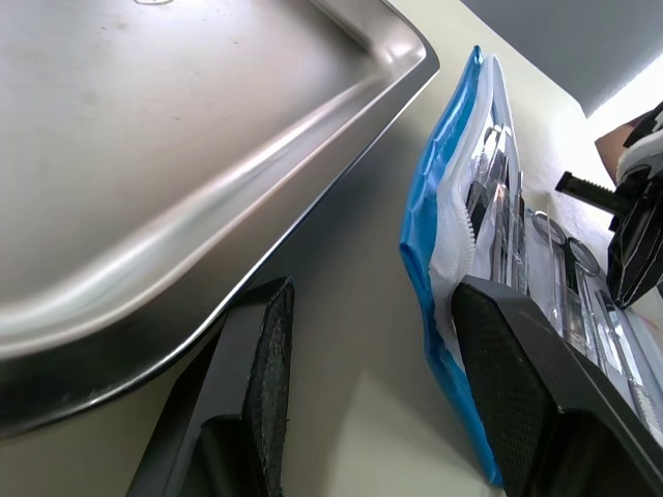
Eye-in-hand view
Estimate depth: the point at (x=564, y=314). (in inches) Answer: Maybe 6.5 in.
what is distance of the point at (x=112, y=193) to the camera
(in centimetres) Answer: I'd say 9.8 cm.
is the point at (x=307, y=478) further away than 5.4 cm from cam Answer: Yes.
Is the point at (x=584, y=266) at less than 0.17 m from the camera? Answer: No.
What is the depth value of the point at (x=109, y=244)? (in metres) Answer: Depth: 0.090 m.
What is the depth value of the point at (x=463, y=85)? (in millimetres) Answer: Its depth is about 133 mm.
